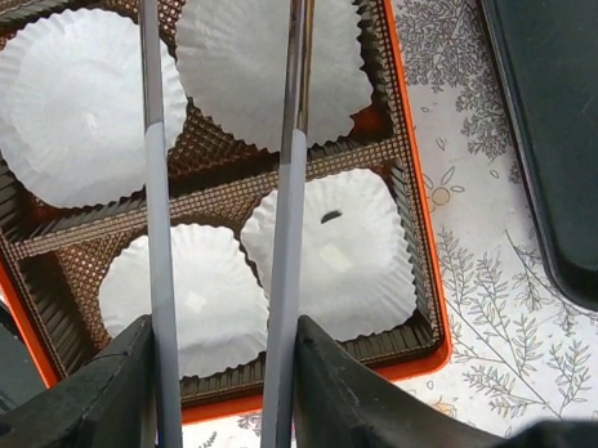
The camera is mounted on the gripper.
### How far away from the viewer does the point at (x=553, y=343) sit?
0.336 metres

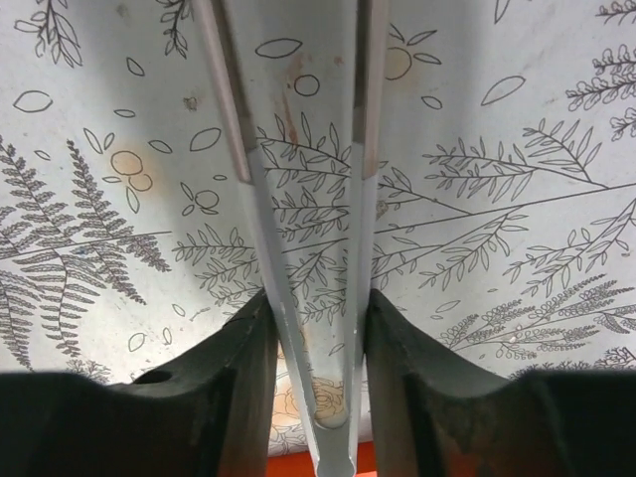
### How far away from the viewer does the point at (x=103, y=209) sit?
0.133 metres

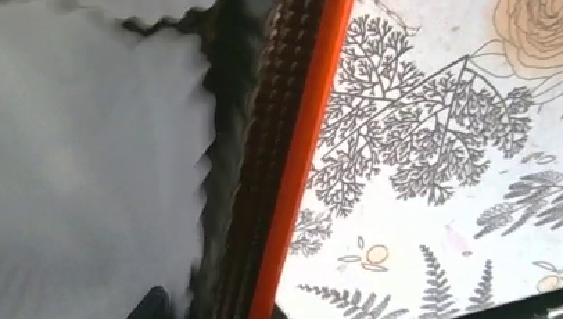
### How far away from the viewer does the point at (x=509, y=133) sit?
0.196 metres

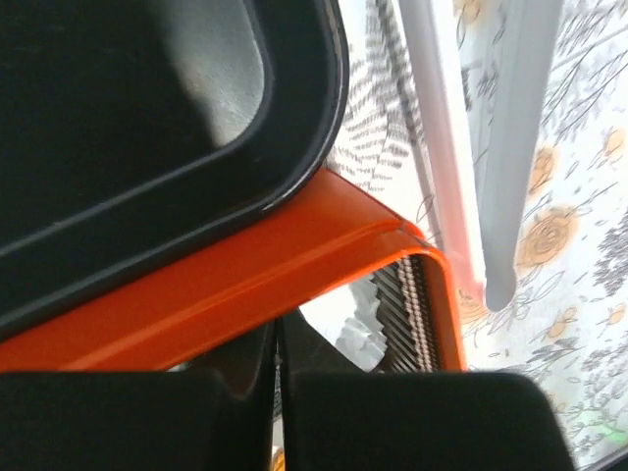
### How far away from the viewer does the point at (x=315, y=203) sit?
0.120 metres

